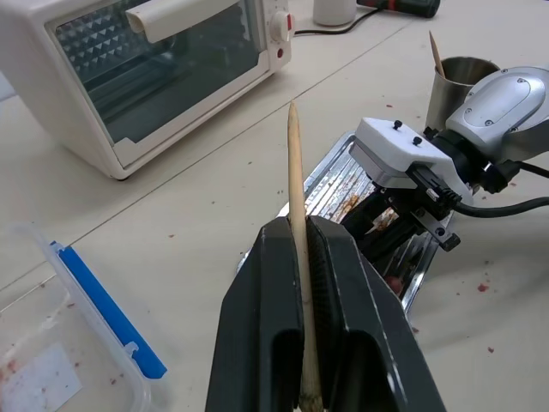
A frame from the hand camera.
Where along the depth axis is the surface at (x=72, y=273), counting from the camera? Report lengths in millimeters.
About 287 millimeters.
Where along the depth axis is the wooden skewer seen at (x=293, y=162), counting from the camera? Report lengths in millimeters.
About 123 millimeters.
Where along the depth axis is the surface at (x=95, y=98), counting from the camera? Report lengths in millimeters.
About 309 millimeters.
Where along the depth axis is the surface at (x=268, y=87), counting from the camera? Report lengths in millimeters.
About 494 millimeters.
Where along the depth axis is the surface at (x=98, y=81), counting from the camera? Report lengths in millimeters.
About 303 millimeters.
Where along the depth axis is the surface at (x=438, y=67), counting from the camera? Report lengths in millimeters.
About 343 millimeters.
